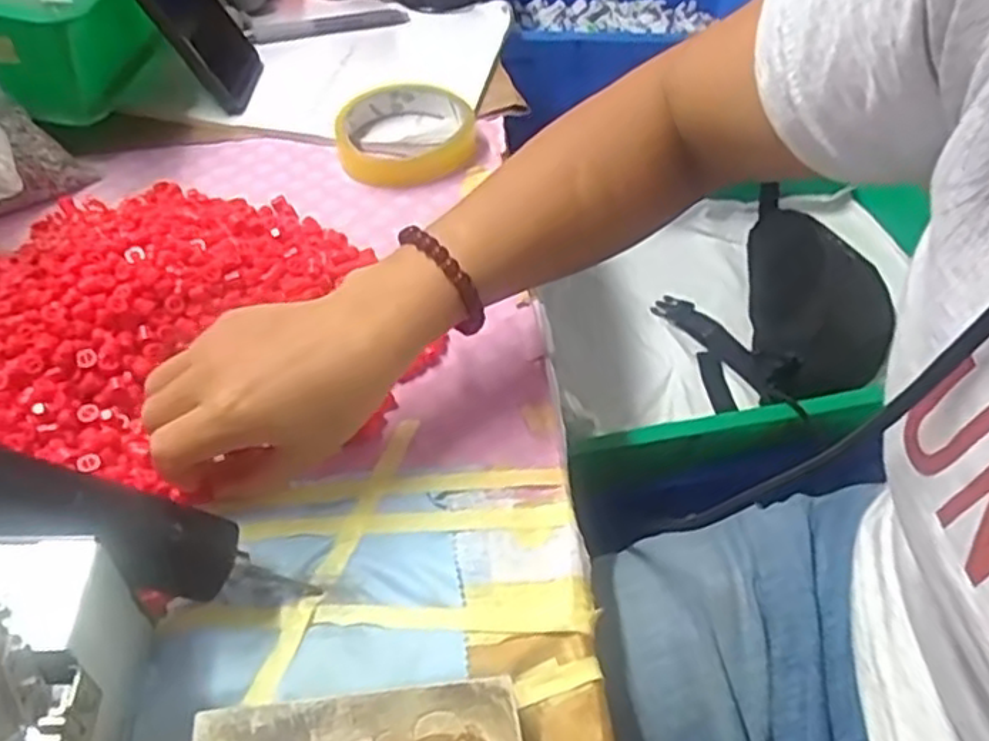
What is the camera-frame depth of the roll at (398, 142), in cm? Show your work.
Edge pixels: (334, 135), (478, 135)
Actual span across the line of sight: about 9.8 cm
Span in the image = 478 - 334 = 144 px
Focal length: about 820 px
Distance from the camera = focal length * actual span / span in the image = 820 * 9.8 / 144 = 55.8 cm
